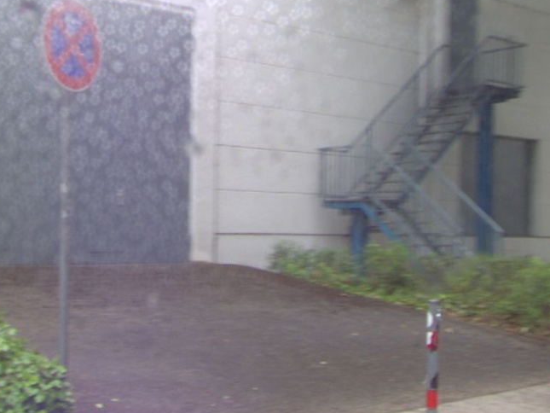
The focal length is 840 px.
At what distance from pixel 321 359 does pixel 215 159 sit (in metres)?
7.16

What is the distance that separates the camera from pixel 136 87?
13.7m

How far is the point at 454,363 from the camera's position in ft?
28.7

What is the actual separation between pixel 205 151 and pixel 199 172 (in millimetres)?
372

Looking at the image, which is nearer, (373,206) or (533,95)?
(373,206)

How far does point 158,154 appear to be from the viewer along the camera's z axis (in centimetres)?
1406

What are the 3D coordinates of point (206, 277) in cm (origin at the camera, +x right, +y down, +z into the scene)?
(-101, 100, 1224)

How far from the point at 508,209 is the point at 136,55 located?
10913 millimetres

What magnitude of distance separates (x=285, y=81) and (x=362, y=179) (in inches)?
103

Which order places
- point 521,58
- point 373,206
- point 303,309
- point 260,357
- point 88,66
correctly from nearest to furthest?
point 88,66
point 260,357
point 303,309
point 373,206
point 521,58

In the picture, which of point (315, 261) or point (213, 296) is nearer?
point (213, 296)

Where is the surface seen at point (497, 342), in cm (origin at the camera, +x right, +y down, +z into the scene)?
(245, 148, 1003)

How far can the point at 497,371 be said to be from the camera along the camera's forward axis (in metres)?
8.48

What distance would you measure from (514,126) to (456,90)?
2851mm

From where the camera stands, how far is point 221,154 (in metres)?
14.9

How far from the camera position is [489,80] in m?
20.3

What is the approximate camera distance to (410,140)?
18537mm

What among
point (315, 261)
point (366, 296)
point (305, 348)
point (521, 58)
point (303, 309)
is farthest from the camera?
point (521, 58)

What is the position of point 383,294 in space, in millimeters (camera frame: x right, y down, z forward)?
(1458, 1177, 12070)

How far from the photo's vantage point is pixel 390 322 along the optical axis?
10355mm

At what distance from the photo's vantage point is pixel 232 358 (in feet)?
25.5

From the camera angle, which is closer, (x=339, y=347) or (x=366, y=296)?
(x=339, y=347)

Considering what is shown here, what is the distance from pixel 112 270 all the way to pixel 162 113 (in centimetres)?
327
